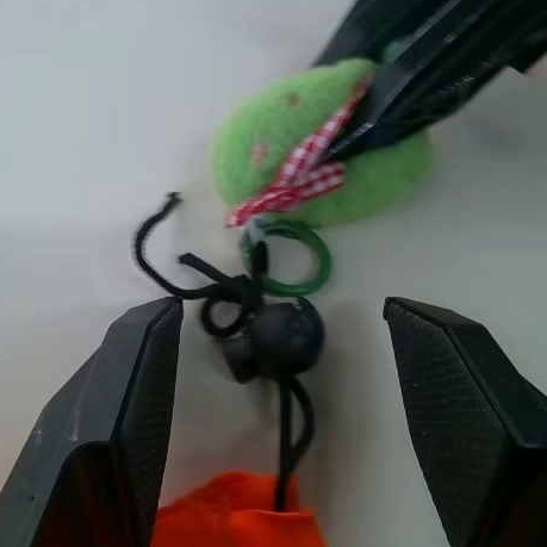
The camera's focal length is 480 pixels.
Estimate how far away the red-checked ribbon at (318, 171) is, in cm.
11.8
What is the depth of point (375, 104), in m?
0.110
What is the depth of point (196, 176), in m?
0.127
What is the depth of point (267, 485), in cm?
8.7
